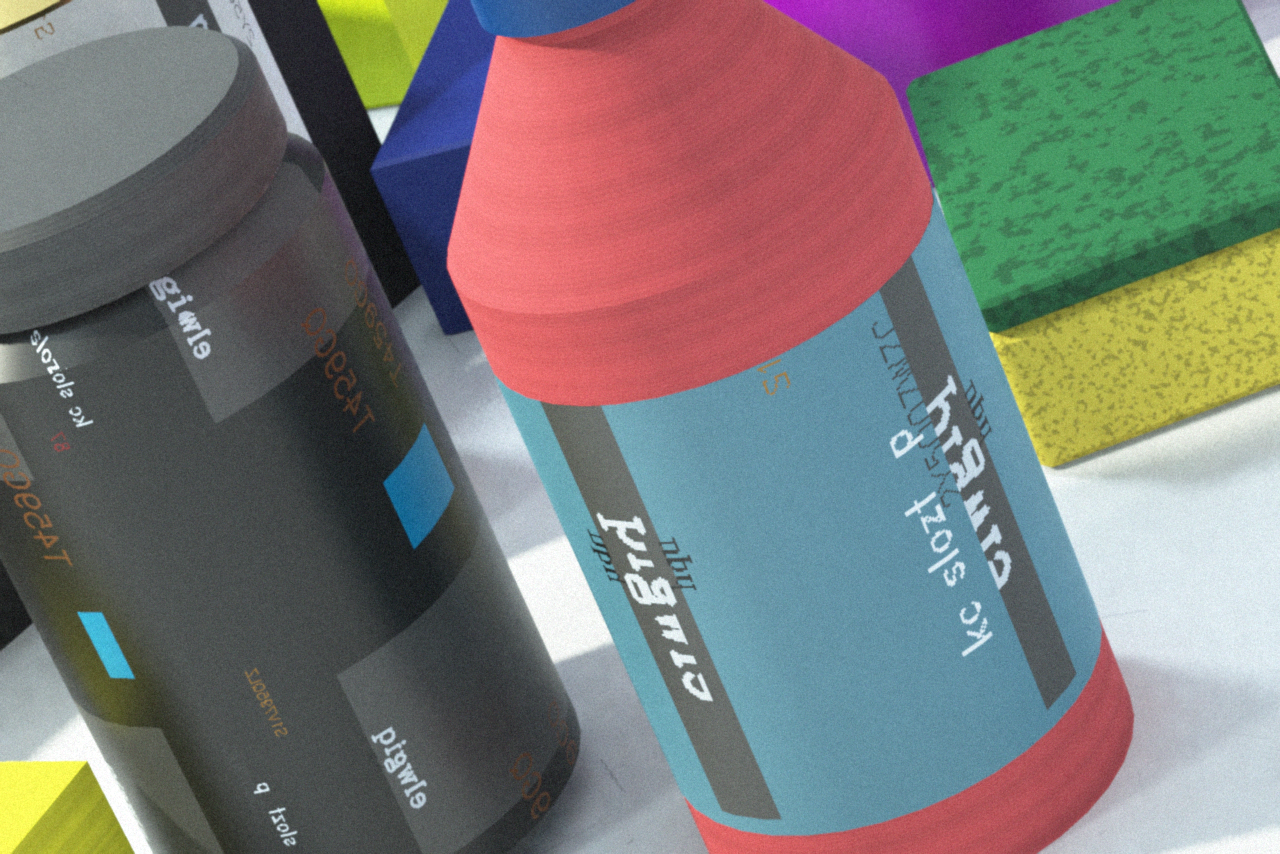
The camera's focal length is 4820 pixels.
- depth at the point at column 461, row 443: 82.8 centimetres
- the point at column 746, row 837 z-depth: 66.4 centimetres
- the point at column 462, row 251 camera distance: 63.7 centimetres
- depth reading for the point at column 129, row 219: 64.6 centimetres
